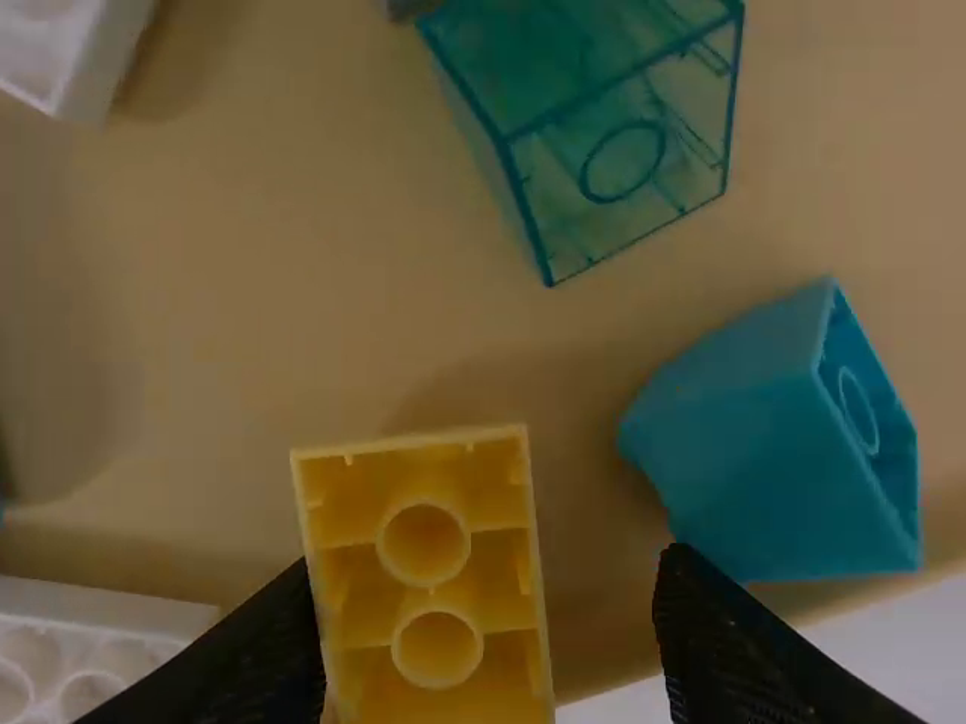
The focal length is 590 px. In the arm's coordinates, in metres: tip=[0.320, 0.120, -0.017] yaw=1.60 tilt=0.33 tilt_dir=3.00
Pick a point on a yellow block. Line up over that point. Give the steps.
Yellow block: at (424, 545)
Going straight down, the gripper lands at: (499, 581)
Error right in the picture ≈ -0.011 m
Error up in the picture ≈ 0.011 m
Picture right, in the arm's axes = (cos(yaw), sin(yaw)) = (cos(1.60), sin(1.60)) = (-0.029, 1.000)
Picture up, in the arm's axes = (-sin(yaw), cos(yaw)) = (-1.000, -0.029)
Move = error right × picture right + error up × picture up = -0.011 × (-0.029, 1.000) + 0.011 × (-1.000, -0.029) = (-0.011, -0.011) m
Target = tip + move = (0.320, 0.120) + (-0.011, -0.011) = (0.309, 0.109) m
Distance to move = √((-0.011)² + (-0.011)²) = 0.016 m
Lined up to begin with (within 0.02 m)? 0.016 < 0.02, so yes
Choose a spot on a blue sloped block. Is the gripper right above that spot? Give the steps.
Blue sloped block: at (755, 438)
Going straight down, the gripper lands at: (499, 581)
Error right in the picture ≈ 0.034 m
Error up in the picture ≈ 0.027 m
Picture right, in the arm's axes = (cos(yaw), sin(yaw)) = (cos(1.60), sin(1.60)) = (-0.029, 1.000)
Picture up, in the arm's axes = (-sin(yaw), cos(yaw)) = (-1.000, -0.029)
Move = error right × picture right + error up × picture up = 0.034 × (-0.029, 1.000) + 0.027 × (-1.000, -0.029) = (-0.028, 0.033) m
Target = tip + move = (0.320, 0.120) + (-0.028, 0.033) = (0.292, 0.153) m
Distance to move = √((-0.028)² + 0.033²) = 0.043 m
Lined up (within 0.02 m)? 0.043 ≥ 0.02, so no
